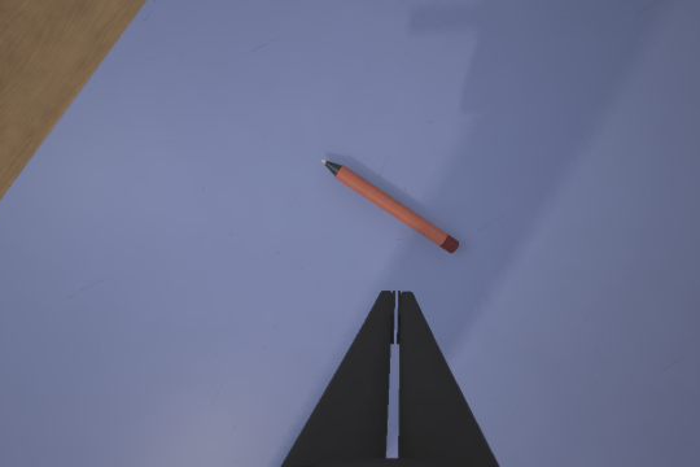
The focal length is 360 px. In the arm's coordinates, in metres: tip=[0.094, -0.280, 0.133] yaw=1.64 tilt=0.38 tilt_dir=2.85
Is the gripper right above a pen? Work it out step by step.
Pen: pixel (392, 206)
Where the gripper would land: (375, 260)
Error right in the image ≈ 0.010 m
Error up in the image ≈ 0.038 m
Image right, in the arm's axes = (cos(yaw), sin(yaw)) = (cos(1.64), sin(1.64)) = (-0.069, 0.998)
Image up, in the arm's axes = (-sin(yaw), cos(yaw)) = (-0.998, -0.069)
Move = error right × image right + error up × image up = 0.010 × (-0.069, 0.998) + 0.038 × (-0.998, -0.069) = (-0.039, 0.007) m
Target = tip + move = (0.094, -0.280) + (-0.039, 0.007) = (0.055, -0.273) m
Length of the move = √((-0.039)² + 0.007²) = 0.040 m
Lined up (within 0.02 m)? 0.040 ≥ 0.02, so no
